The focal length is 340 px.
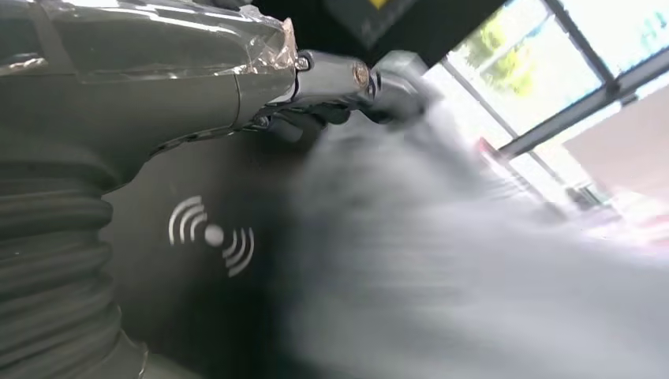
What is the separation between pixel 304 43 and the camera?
0.261 m
